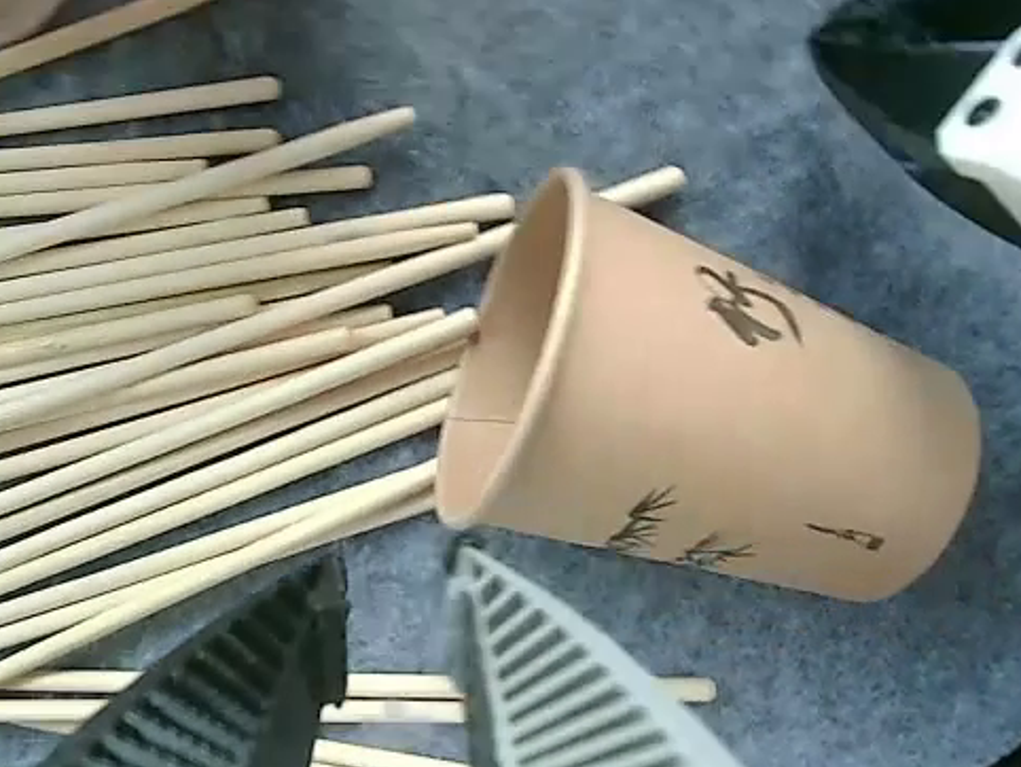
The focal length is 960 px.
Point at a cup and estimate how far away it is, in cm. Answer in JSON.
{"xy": [717, 416], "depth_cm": 16.8}
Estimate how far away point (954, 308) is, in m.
0.22
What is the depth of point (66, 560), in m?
0.25
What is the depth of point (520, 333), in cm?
21.9
